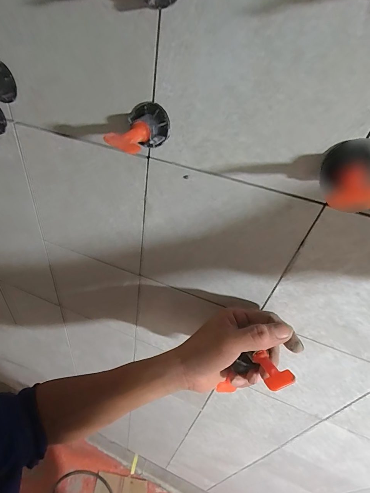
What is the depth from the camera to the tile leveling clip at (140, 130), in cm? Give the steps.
Edges: (117, 149), (162, 107)
Real size parallel to the image plane ≈ 4.6 cm
Apparent size = sqrt((162 - 117)^2 + (149 - 107)^2) = 62 px
Focal length ≈ 280 px
Distance from the camera = focal length * real size / apparent size = 280 * 4.6 / 62 = 20.8 cm
